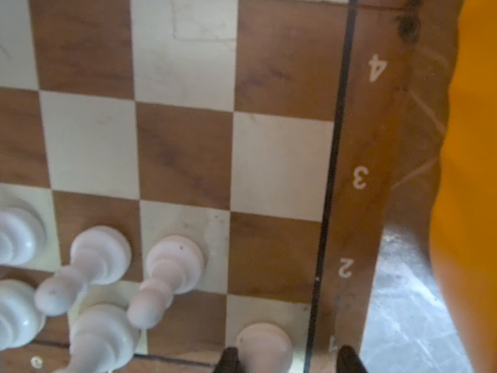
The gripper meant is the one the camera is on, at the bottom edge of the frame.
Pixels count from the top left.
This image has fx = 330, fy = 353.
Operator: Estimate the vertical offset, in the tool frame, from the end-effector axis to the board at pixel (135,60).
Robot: up by 75 millimeters
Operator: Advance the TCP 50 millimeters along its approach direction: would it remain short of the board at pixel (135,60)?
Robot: no
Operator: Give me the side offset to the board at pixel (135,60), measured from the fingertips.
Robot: left by 37 millimeters
